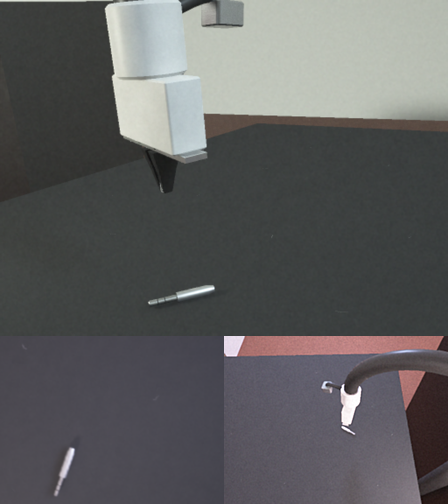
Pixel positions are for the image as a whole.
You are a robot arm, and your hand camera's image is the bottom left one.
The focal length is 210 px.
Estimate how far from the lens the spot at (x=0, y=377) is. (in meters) approximately 0.245 meters
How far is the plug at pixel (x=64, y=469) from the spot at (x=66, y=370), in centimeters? approximately 13.1 centimeters
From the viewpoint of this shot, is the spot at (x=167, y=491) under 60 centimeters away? yes
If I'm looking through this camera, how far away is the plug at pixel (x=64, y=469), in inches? approximately 10.0 inches
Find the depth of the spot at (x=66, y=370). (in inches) approximately 10.3 inches
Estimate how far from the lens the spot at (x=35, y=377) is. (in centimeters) approximately 25.5 centimeters
